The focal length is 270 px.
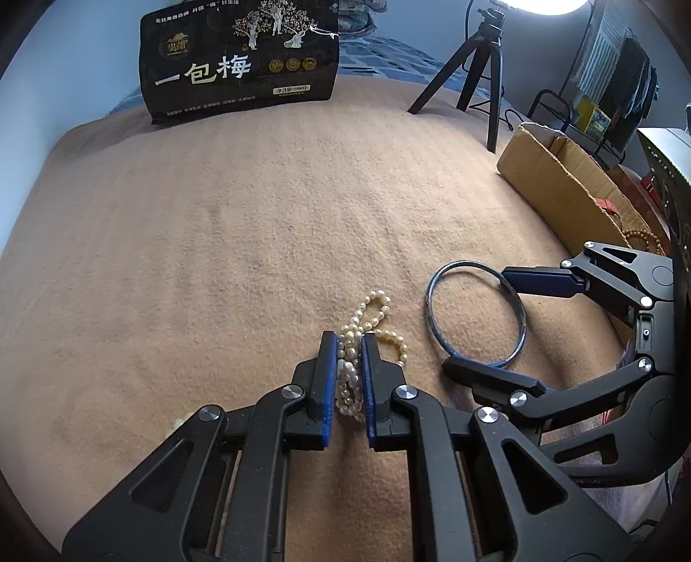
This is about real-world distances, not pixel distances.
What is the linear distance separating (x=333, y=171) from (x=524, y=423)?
20.1 centimetres

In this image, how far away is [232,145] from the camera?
20.8 cm

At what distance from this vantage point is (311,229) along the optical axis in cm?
16.3

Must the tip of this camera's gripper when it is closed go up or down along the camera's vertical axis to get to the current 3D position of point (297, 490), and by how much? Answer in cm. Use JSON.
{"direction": "down", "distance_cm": 5.9}

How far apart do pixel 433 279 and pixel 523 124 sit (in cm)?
21.1

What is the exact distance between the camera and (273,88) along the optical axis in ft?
0.813

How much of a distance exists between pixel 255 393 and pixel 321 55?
337 millimetres

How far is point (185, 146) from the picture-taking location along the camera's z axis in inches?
7.98

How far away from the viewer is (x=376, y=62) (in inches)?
20.66

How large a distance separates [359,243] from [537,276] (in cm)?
11.4

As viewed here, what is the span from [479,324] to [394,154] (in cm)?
16.6

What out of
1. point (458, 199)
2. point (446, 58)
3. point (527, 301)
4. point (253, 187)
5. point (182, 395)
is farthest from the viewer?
point (446, 58)

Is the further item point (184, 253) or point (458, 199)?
point (458, 199)

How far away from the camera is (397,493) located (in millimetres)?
88

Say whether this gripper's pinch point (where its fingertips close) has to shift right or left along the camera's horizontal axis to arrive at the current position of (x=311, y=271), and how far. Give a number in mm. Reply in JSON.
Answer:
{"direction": "left", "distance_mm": 19}

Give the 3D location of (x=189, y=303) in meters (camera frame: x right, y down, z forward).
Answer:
(-0.084, 0.016, 0.125)

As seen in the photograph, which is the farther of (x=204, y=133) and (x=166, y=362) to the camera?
(x=204, y=133)

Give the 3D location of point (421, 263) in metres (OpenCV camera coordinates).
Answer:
(0.046, -0.006, 0.159)

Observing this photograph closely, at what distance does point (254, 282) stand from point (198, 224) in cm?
6.2

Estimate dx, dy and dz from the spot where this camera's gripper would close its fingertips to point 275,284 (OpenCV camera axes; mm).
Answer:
(-38, -29, 8)

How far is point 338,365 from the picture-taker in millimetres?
115

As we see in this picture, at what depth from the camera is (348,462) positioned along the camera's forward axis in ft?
0.313

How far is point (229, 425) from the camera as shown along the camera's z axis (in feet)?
0.214

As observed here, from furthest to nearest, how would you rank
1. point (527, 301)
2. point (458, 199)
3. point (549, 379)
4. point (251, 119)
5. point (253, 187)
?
point (251, 119) → point (458, 199) → point (253, 187) → point (527, 301) → point (549, 379)

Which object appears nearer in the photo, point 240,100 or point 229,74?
point 229,74

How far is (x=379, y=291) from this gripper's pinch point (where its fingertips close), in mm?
34

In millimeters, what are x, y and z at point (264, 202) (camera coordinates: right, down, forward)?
(-56, -48, 170)
